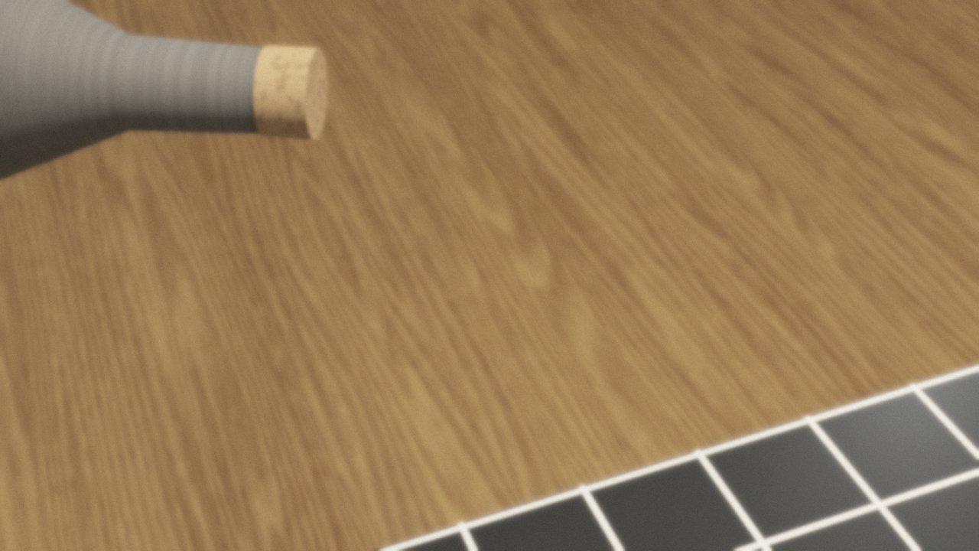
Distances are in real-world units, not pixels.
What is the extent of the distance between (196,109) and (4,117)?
6.1cm

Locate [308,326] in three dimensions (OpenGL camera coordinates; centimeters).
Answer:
(-28.0, -7.9, -211.6)

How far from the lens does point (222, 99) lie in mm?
438

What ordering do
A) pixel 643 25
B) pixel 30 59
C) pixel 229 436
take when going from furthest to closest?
pixel 643 25, pixel 229 436, pixel 30 59

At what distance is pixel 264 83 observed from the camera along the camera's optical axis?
0.436 metres

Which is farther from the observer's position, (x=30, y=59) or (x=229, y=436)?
(x=229, y=436)

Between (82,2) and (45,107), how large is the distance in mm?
2767

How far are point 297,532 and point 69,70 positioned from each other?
4.623 feet

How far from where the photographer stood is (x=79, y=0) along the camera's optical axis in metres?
3.049

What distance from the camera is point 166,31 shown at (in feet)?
9.561

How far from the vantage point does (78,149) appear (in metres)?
0.459

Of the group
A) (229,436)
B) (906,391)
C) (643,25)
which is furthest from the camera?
(643,25)

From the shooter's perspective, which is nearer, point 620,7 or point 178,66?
point 178,66

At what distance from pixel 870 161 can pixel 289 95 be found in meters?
2.131

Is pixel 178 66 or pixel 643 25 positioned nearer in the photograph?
pixel 178 66

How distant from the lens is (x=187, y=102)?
0.440 m

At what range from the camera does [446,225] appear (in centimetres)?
231.6

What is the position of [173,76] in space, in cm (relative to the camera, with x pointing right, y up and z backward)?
(-10.2, 6.4, -43.9)

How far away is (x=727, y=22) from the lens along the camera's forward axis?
285.9 cm

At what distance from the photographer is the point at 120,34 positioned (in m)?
0.449

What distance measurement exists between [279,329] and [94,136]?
1.677 metres

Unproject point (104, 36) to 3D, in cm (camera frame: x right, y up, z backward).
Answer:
(-12.5, 7.8, -44.4)

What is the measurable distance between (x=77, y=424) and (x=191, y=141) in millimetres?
760
